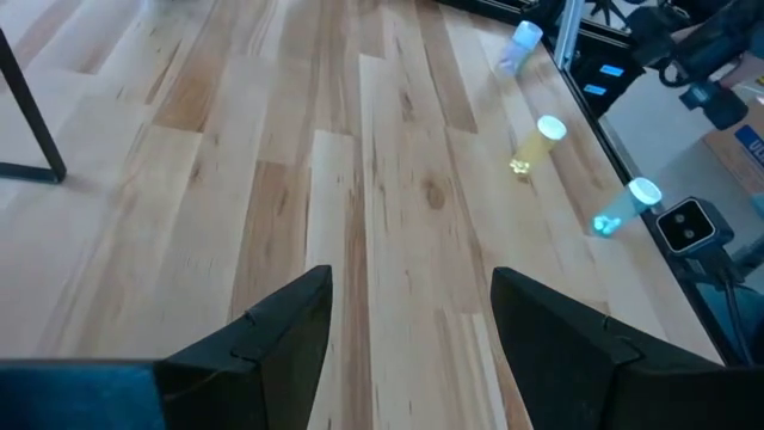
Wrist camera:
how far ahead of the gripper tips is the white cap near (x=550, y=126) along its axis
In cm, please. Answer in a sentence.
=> The forward distance from the fingertips along the gripper's pointing direction to the white cap near (x=550, y=126) is 27.4 cm.
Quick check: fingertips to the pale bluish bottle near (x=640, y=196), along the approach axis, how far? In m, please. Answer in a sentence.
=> The axial distance from the jaws to the pale bluish bottle near (x=640, y=196) is 0.234 m.
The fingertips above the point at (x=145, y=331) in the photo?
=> Yes.
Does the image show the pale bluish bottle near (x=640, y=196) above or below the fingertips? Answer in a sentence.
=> The pale bluish bottle near (x=640, y=196) appears above the fingertips in the image.
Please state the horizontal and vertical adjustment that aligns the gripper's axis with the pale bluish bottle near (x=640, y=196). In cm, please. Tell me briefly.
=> Move the gripper 21.8 cm right and 4.3 cm down.
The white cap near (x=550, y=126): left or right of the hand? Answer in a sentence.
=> With the gripper as reference, the white cap near (x=550, y=126) sits to the right.
